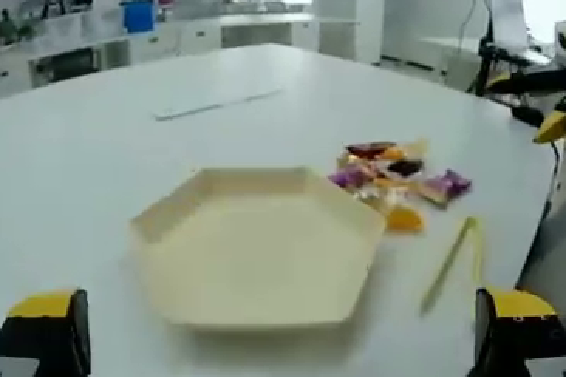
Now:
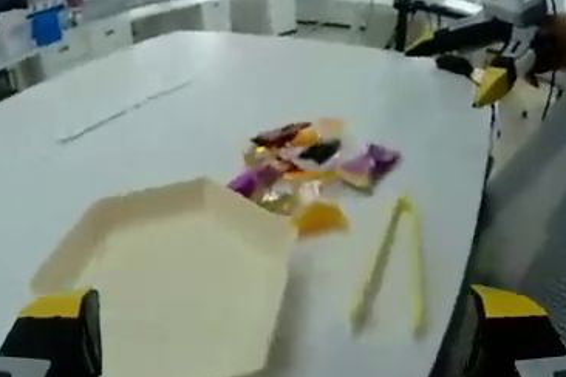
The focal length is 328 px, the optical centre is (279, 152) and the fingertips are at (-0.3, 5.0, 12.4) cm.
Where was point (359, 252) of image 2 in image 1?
[430, 254]
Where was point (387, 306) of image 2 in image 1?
[447, 301]
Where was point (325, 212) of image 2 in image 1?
[406, 216]
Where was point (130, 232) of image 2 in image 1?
[230, 201]
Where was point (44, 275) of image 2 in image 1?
[143, 220]
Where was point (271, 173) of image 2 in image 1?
[361, 177]
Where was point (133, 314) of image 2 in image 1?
[226, 267]
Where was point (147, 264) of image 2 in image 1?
[244, 230]
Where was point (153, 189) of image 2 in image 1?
[256, 169]
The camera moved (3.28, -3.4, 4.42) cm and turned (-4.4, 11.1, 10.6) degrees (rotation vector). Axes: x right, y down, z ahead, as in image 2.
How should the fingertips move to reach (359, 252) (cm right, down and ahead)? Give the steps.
In image 1: (430, 254)
Lens distortion: large, but it has little effect on this depth
Without the rotation = (430, 254) rotated by (4.4, -11.1, -10.6) degrees = (369, 200)
Disparity in y = 200 - 252 = -52 px
Pixels from centre = 200 - 152 = 48 px
Depth = (focal length · move down - pixels from centre · move ahead) / disparity = (328 · (-3.4) - 48 · 4.42) / (-52) = (-1115.2 - 212.16) / (-52) = -1327.36 / (-52) = 25.5 cm
Right of the camera ≈ 6.6 cm
Down from the camera ≈ 8.3 cm
From the fingertips = (right, down, depth) - fingertips = (6.6, 8.3, 25.5) - (-0.3, 5.0, 12.4) = (6.9, 3.3, 13.1) cm
Between the fingers? no
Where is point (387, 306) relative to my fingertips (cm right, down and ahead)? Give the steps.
In image 1: (447, 301)
Lens distortion: large, but it has little effect on this depth
Without the rotation = (447, 301) rotated by (4.4, -11.1, -10.6) degrees = (389, 237)
Disparity in y = 237 - 306 = -69 px
Pixels from centre = 237 - 152 = 85 px
Depth = (focal length · move down - pixels from centre · move ahead) / disparity = (328 · (-3.4) - 85 · 4.42) / (-69) = (-1115.2 - 375.7) / (-69) = -1490.9 / (-69) = 21.6 cm
Right of the camera ≈ 8.0 cm
Down from the camera ≈ 11.5 cm
From the fingertips = (right, down, depth) - fingertips = (8.0, 11.5, 21.6) - (-0.3, 5.0, 12.4) = (8.3, 6.5, 9.2) cm
Between the fingers? no
